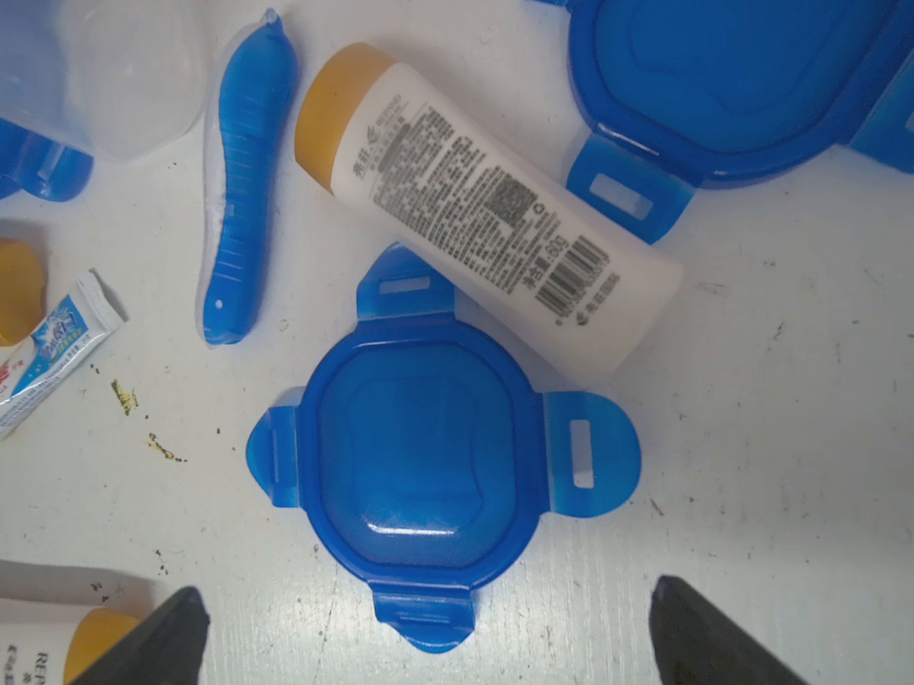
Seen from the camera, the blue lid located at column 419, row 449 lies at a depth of 13.9 centimeters.
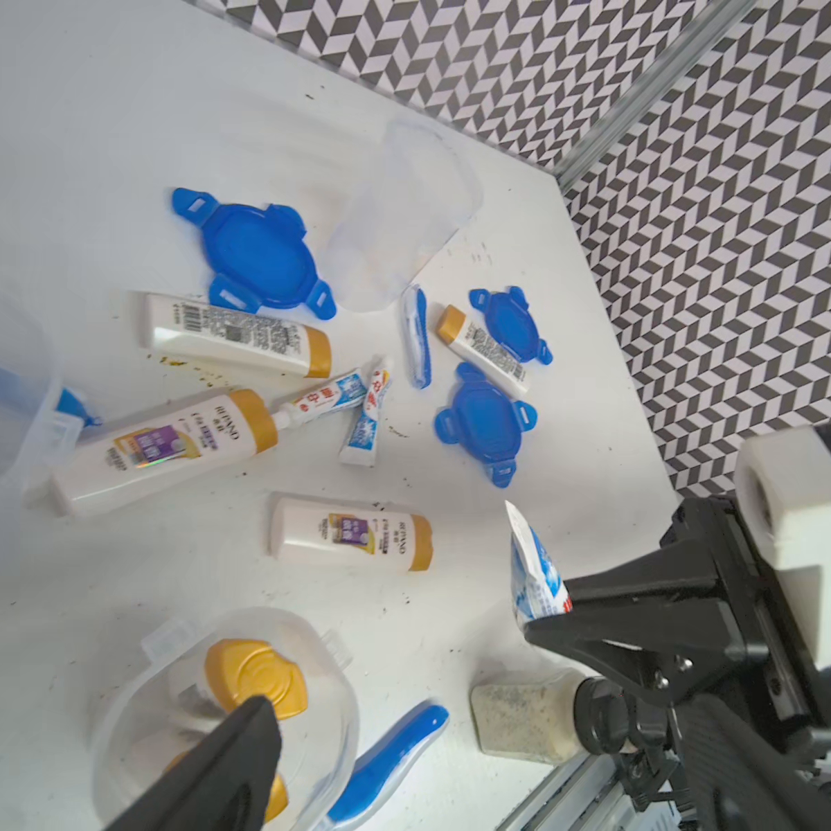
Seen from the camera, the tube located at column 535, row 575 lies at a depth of 18.7 centimeters.
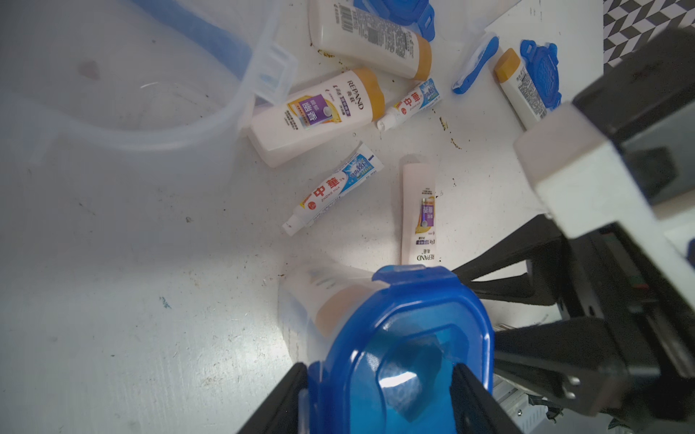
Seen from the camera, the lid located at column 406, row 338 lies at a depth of 8.7 centimeters.
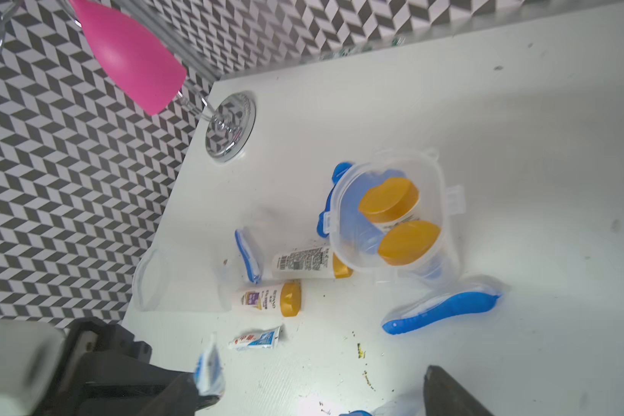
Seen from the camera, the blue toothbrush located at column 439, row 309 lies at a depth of 24.4 centimeters.
